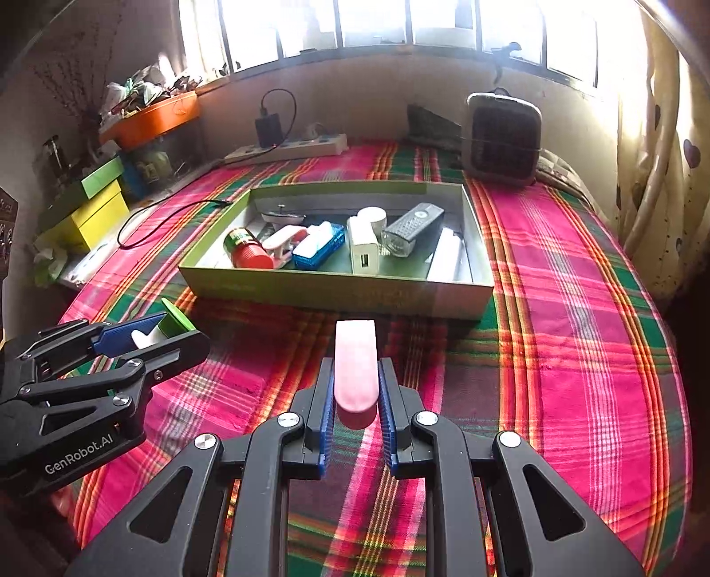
Which of these is closer to the viewer: pixel x=147, y=371 or pixel x=309, y=351?
pixel x=147, y=371

Checking: how far is pixel x=265, y=173 from my camera right now?
42.8 centimetres

Which of the two, pixel x=270, y=406 or pixel x=453, y=482, is further from the camera?
pixel x=270, y=406

Depth to pixel x=497, y=351, please.
15.9 centimetres

At what distance from the camera does pixel x=129, y=298 appear?
23.5 centimetres

dist pixel x=309, y=351 to pixel x=497, y=351?
12.4 centimetres

